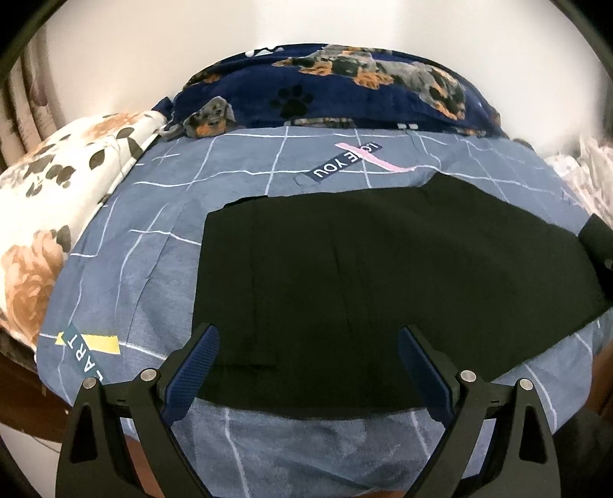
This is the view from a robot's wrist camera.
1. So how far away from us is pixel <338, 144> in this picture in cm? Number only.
33.3
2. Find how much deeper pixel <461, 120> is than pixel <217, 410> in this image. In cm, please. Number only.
25.3
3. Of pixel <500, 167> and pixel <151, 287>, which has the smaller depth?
pixel <151, 287>
